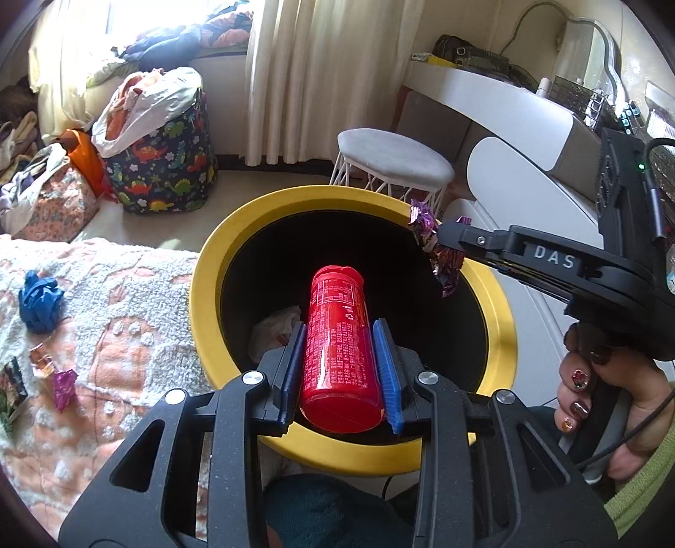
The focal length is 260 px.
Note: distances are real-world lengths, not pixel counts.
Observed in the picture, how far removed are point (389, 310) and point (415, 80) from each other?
3.371 feet

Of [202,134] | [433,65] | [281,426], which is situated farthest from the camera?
[202,134]

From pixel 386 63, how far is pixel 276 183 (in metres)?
0.77

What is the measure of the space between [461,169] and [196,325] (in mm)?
1422

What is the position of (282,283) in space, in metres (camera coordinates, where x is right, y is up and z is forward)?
(-0.059, -0.016, 0.277)

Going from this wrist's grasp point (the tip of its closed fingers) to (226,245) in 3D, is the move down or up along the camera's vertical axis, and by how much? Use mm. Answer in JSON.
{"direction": "up", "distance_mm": 52}

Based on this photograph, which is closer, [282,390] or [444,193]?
[282,390]

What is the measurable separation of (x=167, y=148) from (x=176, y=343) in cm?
89.2

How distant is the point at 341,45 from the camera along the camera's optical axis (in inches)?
30.71

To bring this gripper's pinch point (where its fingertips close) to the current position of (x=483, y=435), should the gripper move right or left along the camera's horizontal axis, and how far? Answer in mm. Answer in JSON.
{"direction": "right", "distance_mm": 46}

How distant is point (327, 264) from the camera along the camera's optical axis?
11.79 inches

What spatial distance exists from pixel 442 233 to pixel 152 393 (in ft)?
0.76

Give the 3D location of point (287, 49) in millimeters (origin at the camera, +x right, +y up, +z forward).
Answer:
(-193, 854, 730)

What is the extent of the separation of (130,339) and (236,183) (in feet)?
3.83

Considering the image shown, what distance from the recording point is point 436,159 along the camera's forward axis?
2.211ft

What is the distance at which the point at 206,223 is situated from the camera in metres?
0.96

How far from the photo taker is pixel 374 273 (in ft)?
1.02

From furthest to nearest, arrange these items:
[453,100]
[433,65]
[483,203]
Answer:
[433,65]
[453,100]
[483,203]

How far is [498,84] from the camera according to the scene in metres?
0.42

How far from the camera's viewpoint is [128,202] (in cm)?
83.1

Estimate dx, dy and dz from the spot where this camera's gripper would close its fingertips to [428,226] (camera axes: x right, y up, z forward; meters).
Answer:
(0.069, 0.066, 0.054)

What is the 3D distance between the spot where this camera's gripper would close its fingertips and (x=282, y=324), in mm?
165

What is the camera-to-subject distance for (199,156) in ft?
2.92

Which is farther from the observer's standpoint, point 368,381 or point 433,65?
point 433,65

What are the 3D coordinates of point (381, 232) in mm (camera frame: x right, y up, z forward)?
(50, 41, 291)

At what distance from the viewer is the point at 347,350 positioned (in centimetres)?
9.4

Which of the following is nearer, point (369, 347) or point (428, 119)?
point (369, 347)
